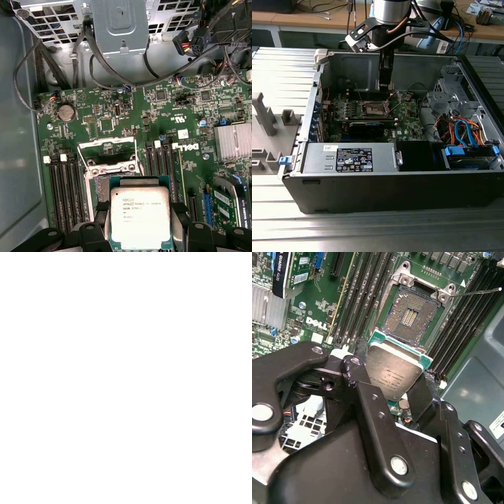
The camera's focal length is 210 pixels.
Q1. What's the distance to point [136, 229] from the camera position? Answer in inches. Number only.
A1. 5.6

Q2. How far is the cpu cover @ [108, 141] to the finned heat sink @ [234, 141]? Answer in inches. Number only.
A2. 6.3

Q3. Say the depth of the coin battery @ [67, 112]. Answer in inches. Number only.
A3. 10.3

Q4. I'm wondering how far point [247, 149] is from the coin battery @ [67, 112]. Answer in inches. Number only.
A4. 9.2

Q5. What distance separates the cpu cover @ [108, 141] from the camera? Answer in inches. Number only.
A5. 10.5

